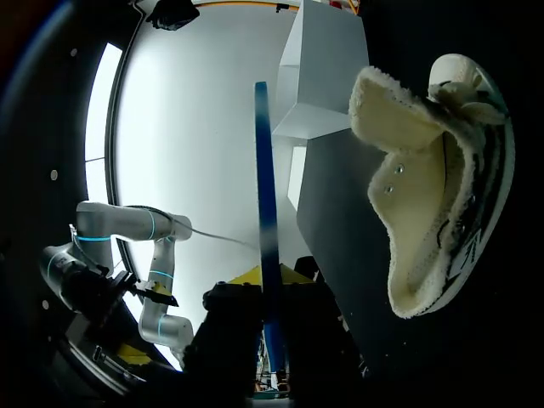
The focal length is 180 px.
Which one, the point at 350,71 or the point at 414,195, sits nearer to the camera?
the point at 414,195

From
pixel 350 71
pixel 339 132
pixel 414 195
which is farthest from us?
pixel 339 132

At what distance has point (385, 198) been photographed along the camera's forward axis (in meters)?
0.123

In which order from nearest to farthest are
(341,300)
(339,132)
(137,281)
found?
(137,281) < (341,300) < (339,132)

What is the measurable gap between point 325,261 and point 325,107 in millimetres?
351

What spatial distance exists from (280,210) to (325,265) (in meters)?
1.301

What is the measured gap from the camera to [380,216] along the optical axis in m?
0.130

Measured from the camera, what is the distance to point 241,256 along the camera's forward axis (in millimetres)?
1825

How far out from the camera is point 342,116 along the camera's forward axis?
273mm

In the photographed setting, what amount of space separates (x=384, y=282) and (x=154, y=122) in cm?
190.1

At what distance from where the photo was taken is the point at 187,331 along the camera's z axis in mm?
401

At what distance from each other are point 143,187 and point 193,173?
2.022 ft

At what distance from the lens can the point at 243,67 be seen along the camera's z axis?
4.008ft

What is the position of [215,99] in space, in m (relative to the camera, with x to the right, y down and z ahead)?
(-0.494, -0.895, 1.306)

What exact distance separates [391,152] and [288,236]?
1755 millimetres

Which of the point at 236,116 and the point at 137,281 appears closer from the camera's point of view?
the point at 137,281

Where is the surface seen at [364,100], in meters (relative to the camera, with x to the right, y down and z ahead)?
(0.059, -0.066, 0.091)

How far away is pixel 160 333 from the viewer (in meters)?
0.348

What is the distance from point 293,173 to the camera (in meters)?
1.454

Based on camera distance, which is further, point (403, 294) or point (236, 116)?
point (236, 116)

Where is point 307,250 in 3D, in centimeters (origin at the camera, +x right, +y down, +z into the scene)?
(38.1, 52.6, 190.1)

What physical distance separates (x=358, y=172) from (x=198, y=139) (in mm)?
1461

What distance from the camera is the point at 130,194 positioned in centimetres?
148.7
